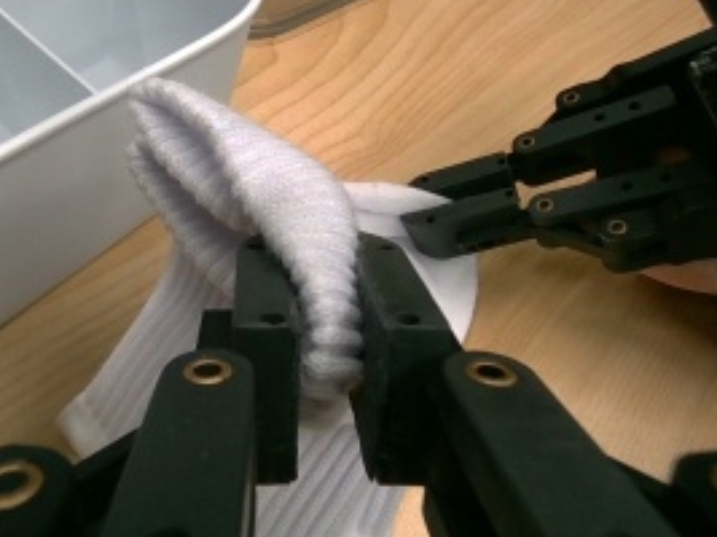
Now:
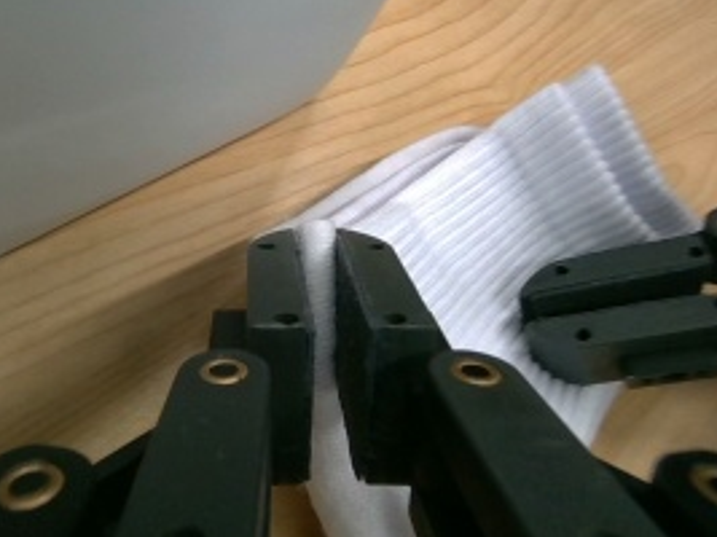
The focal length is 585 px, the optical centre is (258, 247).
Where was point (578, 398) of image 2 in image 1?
hidden
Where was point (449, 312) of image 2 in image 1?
hidden
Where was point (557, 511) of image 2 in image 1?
on the gripper
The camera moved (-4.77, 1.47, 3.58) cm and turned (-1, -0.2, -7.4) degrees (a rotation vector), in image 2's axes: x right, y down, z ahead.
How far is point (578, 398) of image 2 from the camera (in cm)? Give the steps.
Same point in image 1: hidden, so can't triangulate
Depth by eye ~ 19.6 cm
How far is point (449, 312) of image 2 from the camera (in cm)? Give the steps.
Same point in image 1: hidden, so can't triangulate
Depth by eye ~ 19.3 cm
